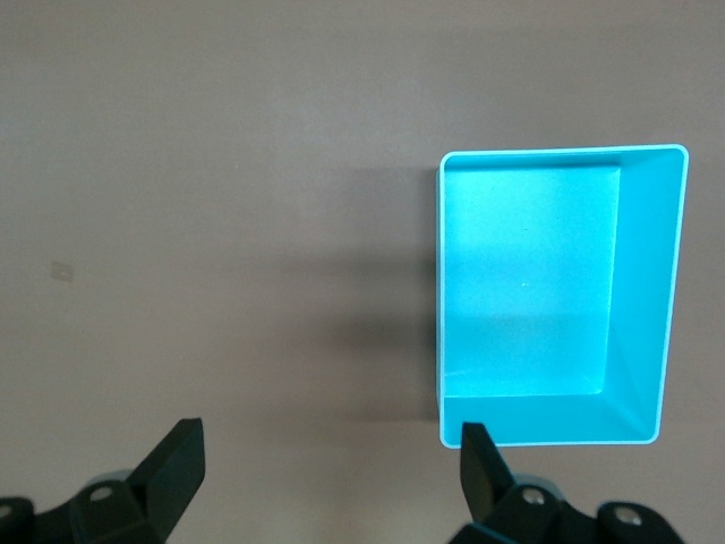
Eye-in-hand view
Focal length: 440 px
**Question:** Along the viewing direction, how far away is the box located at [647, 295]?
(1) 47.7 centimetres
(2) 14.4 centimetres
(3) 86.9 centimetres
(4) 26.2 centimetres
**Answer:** (1)

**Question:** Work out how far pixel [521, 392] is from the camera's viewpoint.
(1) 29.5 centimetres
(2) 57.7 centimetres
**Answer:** (2)

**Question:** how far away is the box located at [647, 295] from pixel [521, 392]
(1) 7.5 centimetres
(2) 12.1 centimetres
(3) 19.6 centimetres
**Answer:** (3)

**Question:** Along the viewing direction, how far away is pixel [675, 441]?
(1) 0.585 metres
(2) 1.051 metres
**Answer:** (1)

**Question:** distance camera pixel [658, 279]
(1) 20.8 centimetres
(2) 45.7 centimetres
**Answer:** (2)

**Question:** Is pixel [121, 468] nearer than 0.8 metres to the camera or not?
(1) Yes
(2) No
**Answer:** (1)

